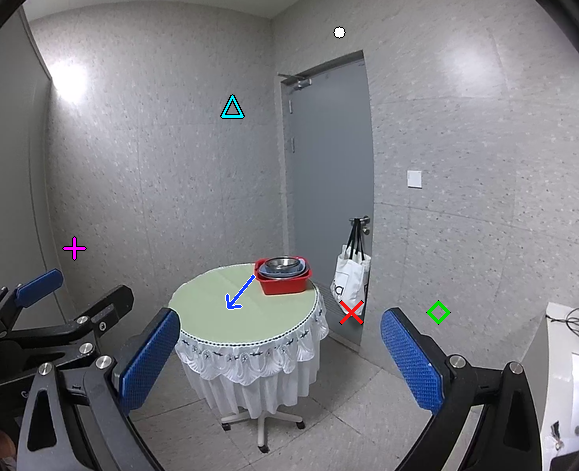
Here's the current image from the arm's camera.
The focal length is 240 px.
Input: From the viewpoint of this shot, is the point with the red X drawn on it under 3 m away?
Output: Yes
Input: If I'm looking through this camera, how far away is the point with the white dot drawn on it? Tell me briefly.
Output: That's 1.20 m.
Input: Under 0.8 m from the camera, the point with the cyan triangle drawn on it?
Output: No
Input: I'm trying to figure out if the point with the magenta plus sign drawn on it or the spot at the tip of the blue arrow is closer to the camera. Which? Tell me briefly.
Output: The spot at the tip of the blue arrow is the nearer one.
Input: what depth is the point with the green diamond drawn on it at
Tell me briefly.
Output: Looks like 1.15 m.
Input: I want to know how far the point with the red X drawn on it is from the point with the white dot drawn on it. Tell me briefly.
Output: 1.90 m or so.
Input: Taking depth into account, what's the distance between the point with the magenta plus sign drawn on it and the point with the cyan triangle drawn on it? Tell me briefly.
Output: Estimated: 1.53 m.
